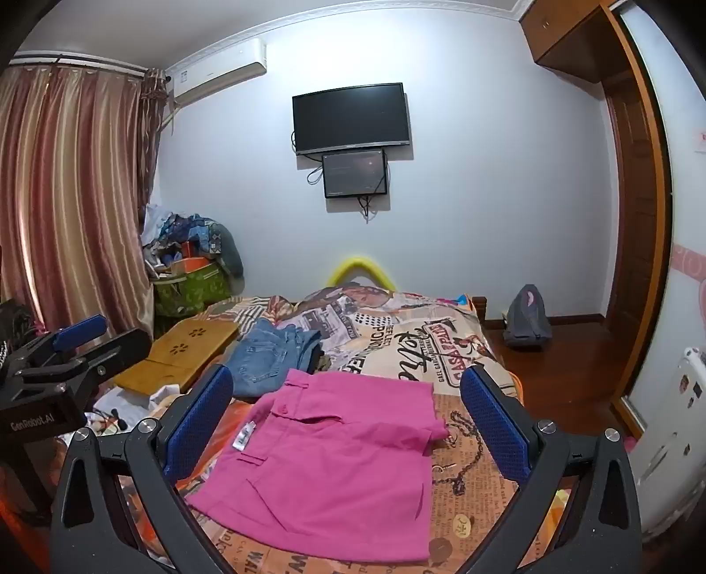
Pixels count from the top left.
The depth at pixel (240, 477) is 0.29 m.
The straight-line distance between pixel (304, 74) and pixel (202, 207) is 1.27 m.
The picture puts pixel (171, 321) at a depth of 1.75 m.
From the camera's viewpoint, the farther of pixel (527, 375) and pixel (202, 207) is pixel (202, 207).
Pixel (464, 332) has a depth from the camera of 0.74 m.
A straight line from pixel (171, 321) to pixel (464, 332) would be 1.95 m long.
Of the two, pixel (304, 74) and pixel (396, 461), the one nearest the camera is pixel (396, 461).
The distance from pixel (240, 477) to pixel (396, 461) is 0.22 m.
